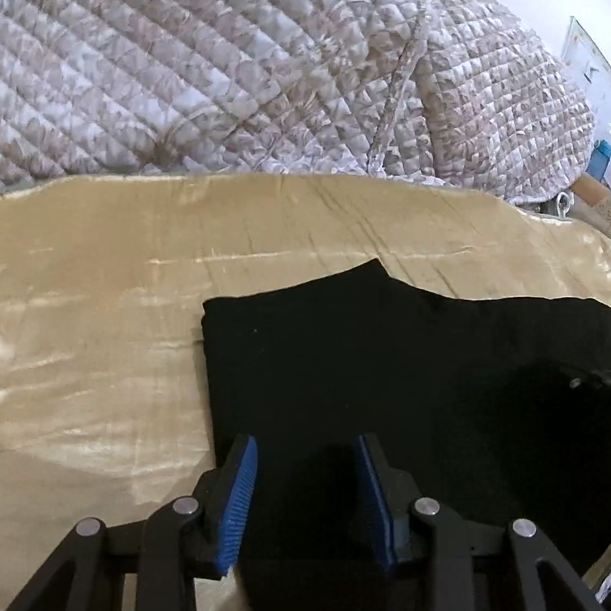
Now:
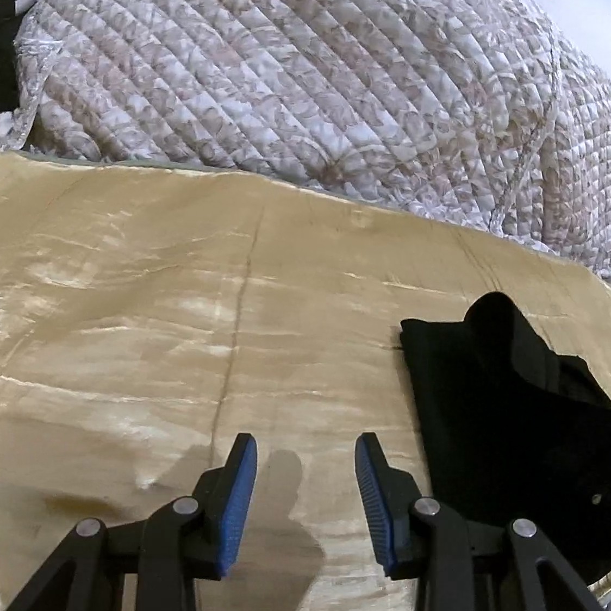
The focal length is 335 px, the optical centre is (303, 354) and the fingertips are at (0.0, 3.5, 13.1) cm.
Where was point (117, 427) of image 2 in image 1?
out of view
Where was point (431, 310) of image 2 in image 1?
[262, 279]
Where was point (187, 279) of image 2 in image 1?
out of view
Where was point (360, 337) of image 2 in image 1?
[146, 341]
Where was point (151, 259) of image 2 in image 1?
out of view
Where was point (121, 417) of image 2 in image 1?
out of view
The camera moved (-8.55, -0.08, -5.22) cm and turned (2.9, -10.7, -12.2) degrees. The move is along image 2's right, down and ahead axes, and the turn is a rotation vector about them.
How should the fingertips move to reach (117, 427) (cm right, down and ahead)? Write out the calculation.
Match in image 1: out of view, so can't triangulate
Depth ≈ 14.5 cm
Right of the camera ≈ -9.2 cm
Down from the camera ≈ 3.6 cm
Offset = (right, down, depth) - fingertips = (-9.2, 3.6, 14.5) - (0.0, 3.5, 13.1) = (-9.2, 0.1, 1.4) cm
Would the fingertips close on that exact spot? no
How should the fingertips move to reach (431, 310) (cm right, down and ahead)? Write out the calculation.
Match in image 1: (262, 279)
Lens distortion: too large to triangulate
Depth ≈ 26.1 cm
Right of the camera ≈ 10.6 cm
Down from the camera ≈ -3.6 cm
Offset = (right, down, depth) - fingertips = (10.6, -3.6, 26.1) - (0.0, 3.5, 13.1) = (10.6, -7.1, 13.0) cm
Would the fingertips close on that exact spot? no
